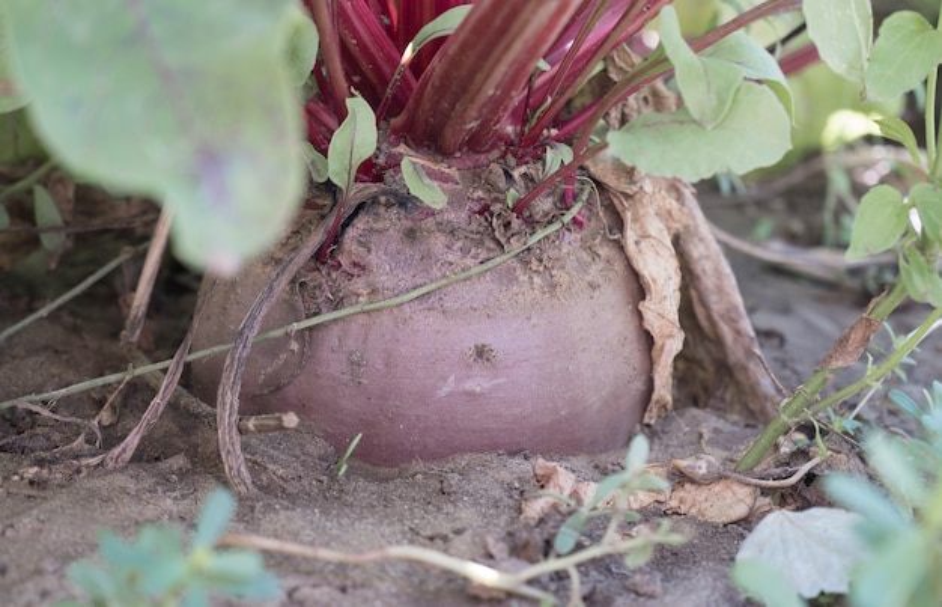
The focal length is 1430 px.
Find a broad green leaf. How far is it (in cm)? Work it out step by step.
Position in the image: (704, 146)
Endpoints: (613, 152), (790, 125)
Apparent span = sqrt((790 - 613)^2 + (152 - 125)^2) = 179 px
Actual span ≈ 4.3 cm
Depth = focal length * actual span / apparent span = 1430 * 4.3 / 179 = 34.4 cm
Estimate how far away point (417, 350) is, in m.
0.382
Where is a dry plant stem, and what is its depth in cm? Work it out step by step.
Position in the image: (244, 350)
Endpoints: (226, 476), (349, 196)
Apparent span = sqrt((349 - 226)^2 + (476 - 196)^2) = 306 px
Actual span ≈ 7.7 cm
Depth = focal length * actual span / apparent span = 1430 * 7.7 / 306 = 36.0 cm
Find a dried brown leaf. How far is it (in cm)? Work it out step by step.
Position in the image: (650, 265)
Endpoints: (632, 169), (668, 410)
Apparent span = sqrt((668 - 632)^2 + (410 - 169)^2) = 244 px
Actual span ≈ 7.2 cm
Depth = focal length * actual span / apparent span = 1430 * 7.2 / 244 = 42.2 cm
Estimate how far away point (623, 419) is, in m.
0.418
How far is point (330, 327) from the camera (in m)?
0.386
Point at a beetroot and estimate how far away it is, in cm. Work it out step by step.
Position in the image: (450, 341)
Endpoints: (197, 341), (649, 341)
Apparent span = 649 - 197 = 452 px
Actual span ≈ 12.3 cm
Depth = focal length * actual span / apparent span = 1430 * 12.3 / 452 = 38.9 cm
